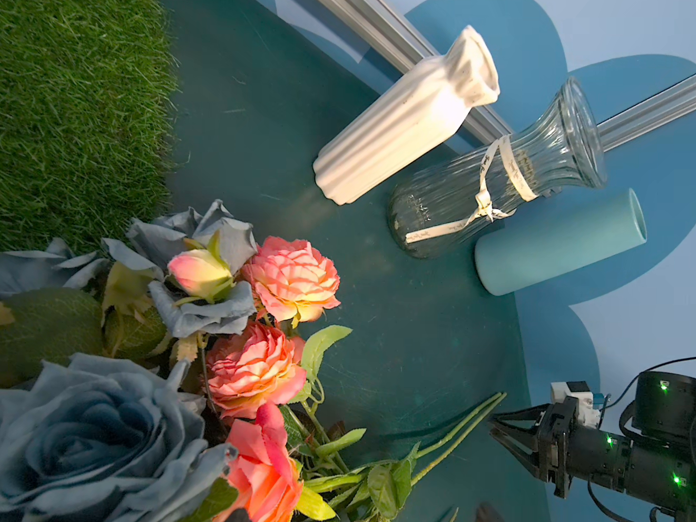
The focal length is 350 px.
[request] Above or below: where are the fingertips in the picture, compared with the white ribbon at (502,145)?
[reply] below
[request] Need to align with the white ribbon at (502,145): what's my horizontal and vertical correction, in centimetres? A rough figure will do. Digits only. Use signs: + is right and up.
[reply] [14, 7]
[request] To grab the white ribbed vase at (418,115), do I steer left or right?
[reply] right
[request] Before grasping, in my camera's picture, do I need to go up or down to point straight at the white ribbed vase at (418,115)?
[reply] up
